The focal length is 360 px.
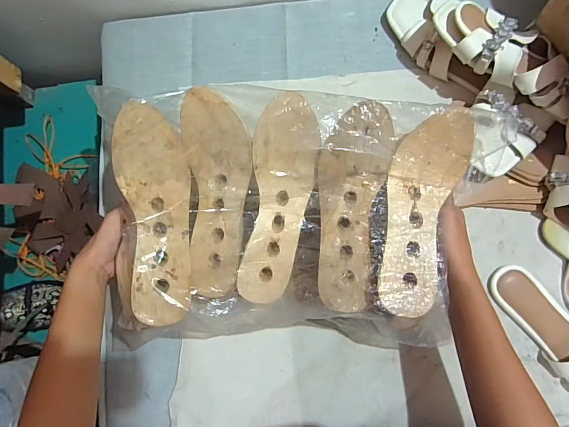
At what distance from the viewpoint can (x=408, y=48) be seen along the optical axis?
526 mm

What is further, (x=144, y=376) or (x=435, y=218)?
(x=144, y=376)

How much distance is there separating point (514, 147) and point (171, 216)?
45.3cm

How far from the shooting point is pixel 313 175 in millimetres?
433

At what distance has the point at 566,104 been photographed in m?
0.453

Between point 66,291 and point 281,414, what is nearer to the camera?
point 66,291

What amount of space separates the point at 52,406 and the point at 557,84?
2.179 ft

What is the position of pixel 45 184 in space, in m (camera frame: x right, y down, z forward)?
(-0.436, -0.053, 0.663)

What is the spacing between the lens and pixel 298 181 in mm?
435

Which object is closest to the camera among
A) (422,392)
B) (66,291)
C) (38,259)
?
(66,291)

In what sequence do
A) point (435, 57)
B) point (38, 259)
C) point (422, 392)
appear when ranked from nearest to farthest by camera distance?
point (422, 392) → point (435, 57) → point (38, 259)

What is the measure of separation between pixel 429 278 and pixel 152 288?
0.290 m

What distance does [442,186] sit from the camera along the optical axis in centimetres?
41.6

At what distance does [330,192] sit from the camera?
0.420 m

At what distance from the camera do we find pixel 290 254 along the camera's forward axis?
41.2cm

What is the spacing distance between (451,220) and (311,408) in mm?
295

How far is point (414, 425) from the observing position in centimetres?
45.6

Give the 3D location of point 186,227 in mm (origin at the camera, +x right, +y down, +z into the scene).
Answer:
(-110, 15, 408)

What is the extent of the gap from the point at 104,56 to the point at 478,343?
63.7 cm

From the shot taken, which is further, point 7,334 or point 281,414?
point 7,334

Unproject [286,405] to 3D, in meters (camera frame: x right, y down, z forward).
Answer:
(0.003, 0.250, 0.473)

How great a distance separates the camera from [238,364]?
1.591 feet

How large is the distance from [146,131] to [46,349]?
246mm
